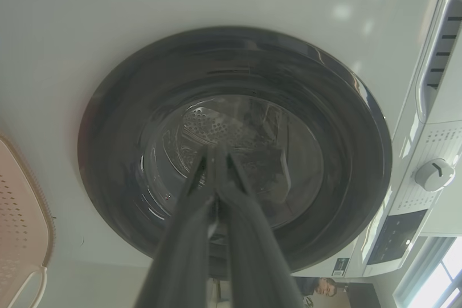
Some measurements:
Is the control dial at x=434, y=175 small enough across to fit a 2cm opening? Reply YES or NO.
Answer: NO
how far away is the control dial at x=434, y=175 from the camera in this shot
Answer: 45.2cm
